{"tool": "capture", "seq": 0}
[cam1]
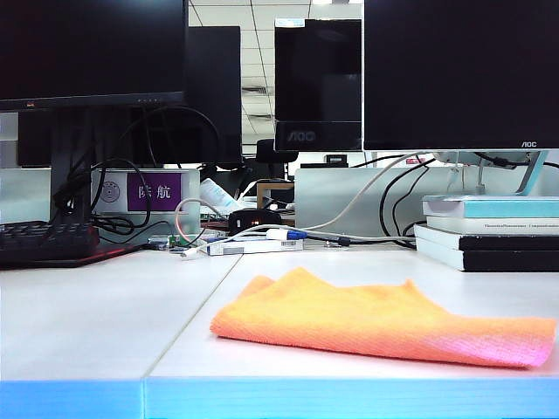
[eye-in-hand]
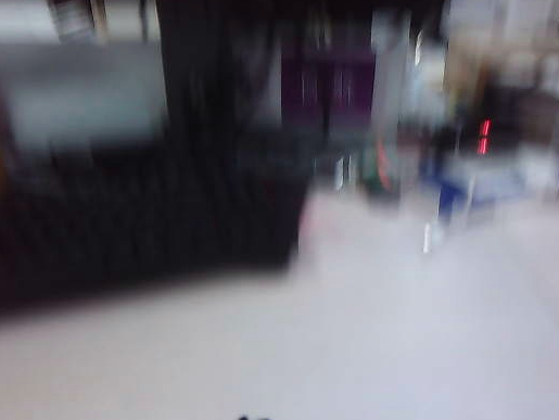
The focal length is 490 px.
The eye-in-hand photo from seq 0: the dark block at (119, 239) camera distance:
17.3in
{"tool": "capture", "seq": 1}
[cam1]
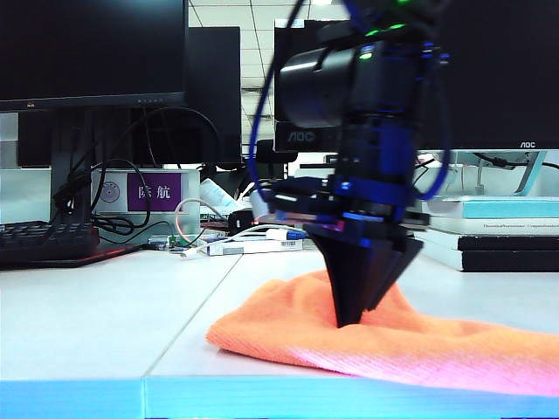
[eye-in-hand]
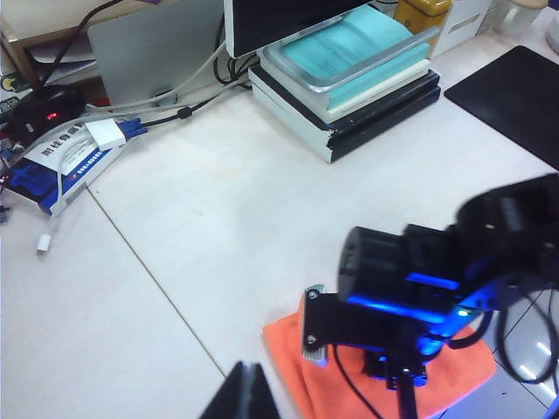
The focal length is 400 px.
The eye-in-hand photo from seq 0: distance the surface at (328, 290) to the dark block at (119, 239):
7.5in
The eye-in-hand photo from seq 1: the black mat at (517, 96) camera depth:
31.8in
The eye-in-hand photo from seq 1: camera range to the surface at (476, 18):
34.4in
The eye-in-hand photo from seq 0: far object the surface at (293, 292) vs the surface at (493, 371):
the surface at (293, 292)
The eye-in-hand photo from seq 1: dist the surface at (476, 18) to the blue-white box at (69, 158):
33.9in
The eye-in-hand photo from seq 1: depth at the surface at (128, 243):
20.9in
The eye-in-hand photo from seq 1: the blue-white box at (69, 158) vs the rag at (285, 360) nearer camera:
the rag
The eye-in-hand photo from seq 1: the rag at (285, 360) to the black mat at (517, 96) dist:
28.0in
